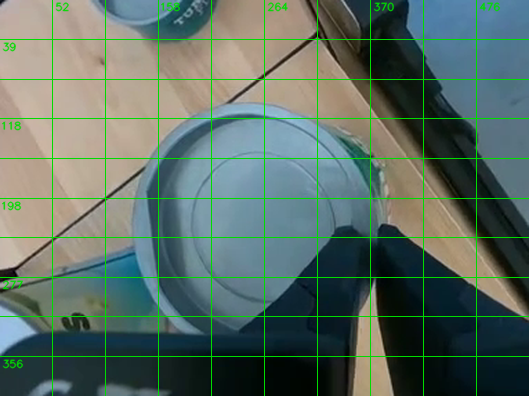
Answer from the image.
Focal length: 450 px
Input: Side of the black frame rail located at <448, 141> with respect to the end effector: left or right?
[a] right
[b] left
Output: a
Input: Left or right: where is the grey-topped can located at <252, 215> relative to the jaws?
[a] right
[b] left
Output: b
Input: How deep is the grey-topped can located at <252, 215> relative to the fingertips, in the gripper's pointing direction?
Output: 0.8 cm.
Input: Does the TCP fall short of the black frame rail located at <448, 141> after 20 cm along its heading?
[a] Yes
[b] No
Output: b
